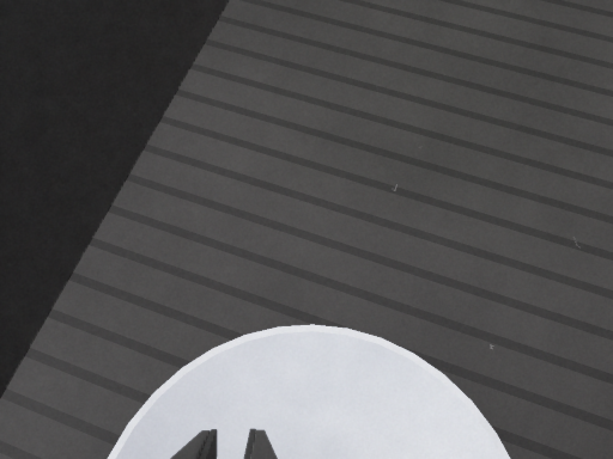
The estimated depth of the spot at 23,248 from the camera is 81 cm.
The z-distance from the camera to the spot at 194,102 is 37 cm.
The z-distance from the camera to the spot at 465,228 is 32 cm.
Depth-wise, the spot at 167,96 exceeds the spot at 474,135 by 73 cm.
